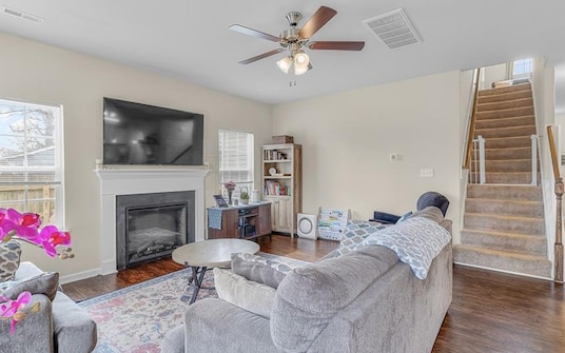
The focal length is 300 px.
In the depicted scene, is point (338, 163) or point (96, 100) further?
point (338, 163)

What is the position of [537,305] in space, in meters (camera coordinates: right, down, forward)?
(2.43, 1.23, 2.80)

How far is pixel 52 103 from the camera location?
3385mm

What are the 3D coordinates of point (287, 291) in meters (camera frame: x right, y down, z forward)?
(0.02, 0.41, 1.08)

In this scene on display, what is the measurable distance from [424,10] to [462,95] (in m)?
2.17

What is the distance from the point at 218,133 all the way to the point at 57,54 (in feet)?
7.98

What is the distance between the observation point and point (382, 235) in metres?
1.67

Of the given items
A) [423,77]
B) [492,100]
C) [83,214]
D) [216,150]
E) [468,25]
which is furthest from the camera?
[492,100]

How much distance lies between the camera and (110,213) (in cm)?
384

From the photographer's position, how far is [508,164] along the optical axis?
4941mm

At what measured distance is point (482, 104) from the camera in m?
6.46

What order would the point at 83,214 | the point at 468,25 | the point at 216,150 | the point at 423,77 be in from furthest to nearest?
the point at 216,150
the point at 423,77
the point at 83,214
the point at 468,25

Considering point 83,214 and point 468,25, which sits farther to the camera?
point 83,214

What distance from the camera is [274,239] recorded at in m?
5.48

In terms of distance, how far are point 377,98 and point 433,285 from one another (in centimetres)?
368

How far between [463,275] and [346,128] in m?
2.91

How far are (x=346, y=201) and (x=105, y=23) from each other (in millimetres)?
4245

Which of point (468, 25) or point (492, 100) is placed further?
point (492, 100)

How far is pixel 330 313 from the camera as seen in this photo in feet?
3.36

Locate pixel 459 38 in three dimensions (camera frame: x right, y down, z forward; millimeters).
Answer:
(1893, -1479, 3119)

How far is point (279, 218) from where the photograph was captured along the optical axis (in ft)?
19.1

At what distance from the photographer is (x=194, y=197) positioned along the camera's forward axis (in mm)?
4820

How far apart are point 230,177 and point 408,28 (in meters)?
3.78
